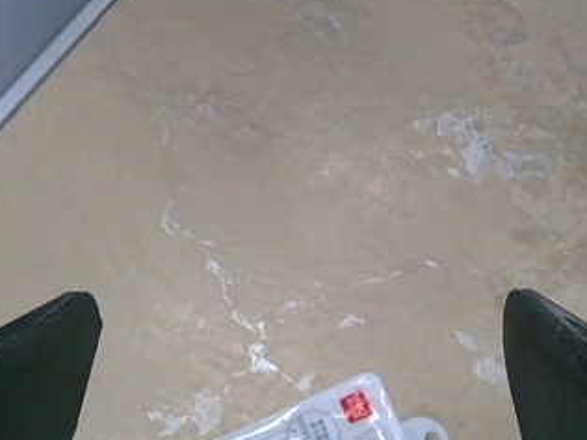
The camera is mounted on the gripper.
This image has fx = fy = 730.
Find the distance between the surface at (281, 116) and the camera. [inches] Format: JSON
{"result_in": 15.8}
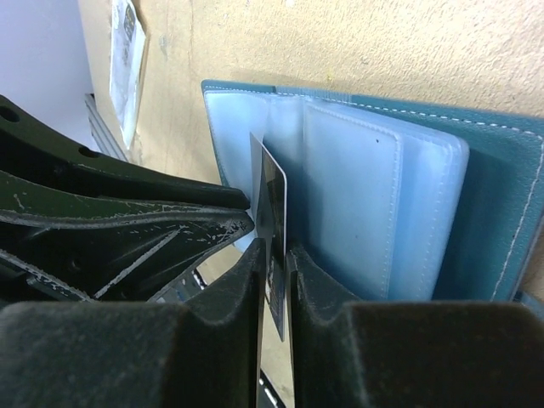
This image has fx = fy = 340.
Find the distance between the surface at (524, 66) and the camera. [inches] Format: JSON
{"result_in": 2.9}
